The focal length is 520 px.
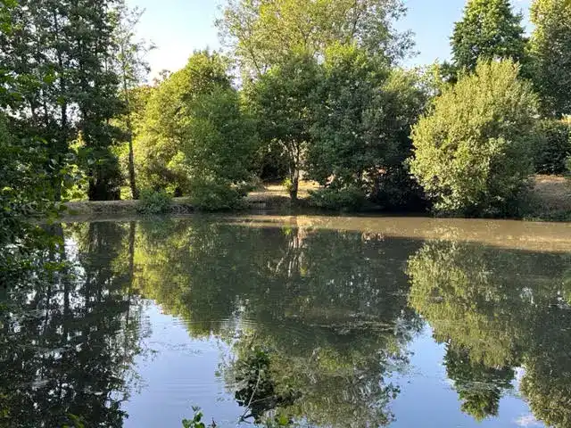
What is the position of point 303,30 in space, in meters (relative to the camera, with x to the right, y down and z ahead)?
(1.11, -11.14, 31.81)

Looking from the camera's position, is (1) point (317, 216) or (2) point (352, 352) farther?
(1) point (317, 216)

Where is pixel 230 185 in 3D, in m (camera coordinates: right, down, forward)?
(-2.73, -1.44, 26.06)

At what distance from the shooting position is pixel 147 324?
7758 mm

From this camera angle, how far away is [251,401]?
5102 mm

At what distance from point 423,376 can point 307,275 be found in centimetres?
554

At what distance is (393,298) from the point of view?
9570mm

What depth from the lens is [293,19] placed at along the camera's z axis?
3139 centimetres

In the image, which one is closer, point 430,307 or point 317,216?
point 430,307

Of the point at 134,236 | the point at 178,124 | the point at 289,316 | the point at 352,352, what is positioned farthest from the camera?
the point at 178,124

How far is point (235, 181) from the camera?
2630cm

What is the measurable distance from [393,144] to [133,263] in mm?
17036

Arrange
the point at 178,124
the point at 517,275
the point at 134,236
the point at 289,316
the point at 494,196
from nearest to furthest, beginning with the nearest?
the point at 289,316, the point at 517,275, the point at 134,236, the point at 494,196, the point at 178,124

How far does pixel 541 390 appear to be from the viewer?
5.69 m

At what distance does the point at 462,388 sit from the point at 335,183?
2180 cm

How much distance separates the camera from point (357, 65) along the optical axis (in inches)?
1071

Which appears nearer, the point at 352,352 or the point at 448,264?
the point at 352,352

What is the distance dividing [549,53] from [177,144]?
24300 millimetres

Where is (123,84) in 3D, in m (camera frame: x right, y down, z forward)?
(-8.50, -6.81, 27.47)

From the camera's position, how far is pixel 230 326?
764 centimetres

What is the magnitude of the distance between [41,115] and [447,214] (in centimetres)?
1949

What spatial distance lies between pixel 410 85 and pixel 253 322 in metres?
21.7

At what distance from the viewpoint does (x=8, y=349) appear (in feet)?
20.6
